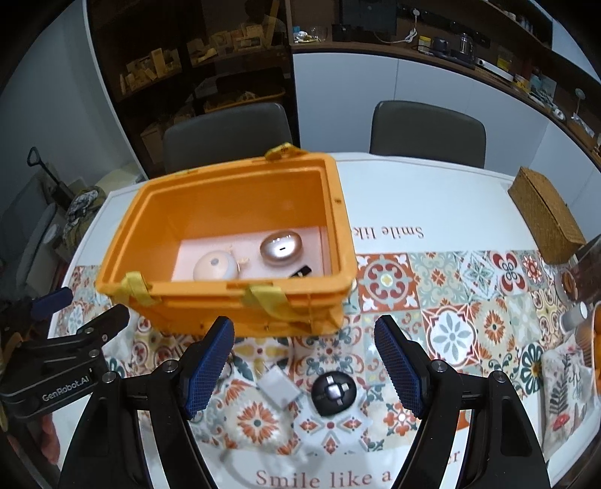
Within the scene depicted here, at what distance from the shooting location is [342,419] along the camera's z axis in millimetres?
235

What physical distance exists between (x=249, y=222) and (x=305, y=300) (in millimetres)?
209

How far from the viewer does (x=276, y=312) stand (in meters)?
0.181

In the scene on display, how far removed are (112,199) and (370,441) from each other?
878 mm

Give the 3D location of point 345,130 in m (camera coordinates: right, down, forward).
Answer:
(0.172, -0.530, 0.841)

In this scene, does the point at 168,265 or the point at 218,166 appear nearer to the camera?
the point at 218,166

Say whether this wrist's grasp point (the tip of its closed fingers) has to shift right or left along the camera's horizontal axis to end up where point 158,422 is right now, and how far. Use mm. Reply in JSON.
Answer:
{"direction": "left", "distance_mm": 45}

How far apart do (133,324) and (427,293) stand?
0.491 m

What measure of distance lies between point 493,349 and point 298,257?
35.4cm

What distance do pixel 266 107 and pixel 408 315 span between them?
0.573m

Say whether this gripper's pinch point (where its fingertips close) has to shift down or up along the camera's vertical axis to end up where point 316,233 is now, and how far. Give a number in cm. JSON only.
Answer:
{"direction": "up", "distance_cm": 7.8}

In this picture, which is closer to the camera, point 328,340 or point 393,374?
point 393,374

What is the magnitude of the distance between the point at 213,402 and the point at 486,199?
2.279ft

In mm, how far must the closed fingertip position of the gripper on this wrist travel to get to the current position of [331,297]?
76

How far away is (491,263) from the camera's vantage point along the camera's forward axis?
1.104ft

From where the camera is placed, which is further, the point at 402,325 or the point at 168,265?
the point at 168,265

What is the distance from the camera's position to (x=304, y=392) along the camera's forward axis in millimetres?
258

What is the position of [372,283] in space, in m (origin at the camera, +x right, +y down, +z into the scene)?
(0.102, 0.037, 0.336)

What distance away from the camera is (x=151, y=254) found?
296 mm

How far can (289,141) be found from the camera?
56.5 centimetres

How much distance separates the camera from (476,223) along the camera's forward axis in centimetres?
39.2

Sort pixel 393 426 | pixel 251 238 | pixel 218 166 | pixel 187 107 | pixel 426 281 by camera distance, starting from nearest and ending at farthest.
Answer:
pixel 393 426
pixel 218 166
pixel 426 281
pixel 251 238
pixel 187 107

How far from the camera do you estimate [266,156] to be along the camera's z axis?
0.894ft

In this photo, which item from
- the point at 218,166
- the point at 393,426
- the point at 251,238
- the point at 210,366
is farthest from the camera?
the point at 251,238

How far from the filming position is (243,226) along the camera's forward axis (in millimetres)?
369

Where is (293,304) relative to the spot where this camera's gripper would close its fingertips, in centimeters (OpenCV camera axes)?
(-1.0, 0.3, 7.2)

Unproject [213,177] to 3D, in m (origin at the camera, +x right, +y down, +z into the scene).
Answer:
(-0.126, -0.113, 0.289)
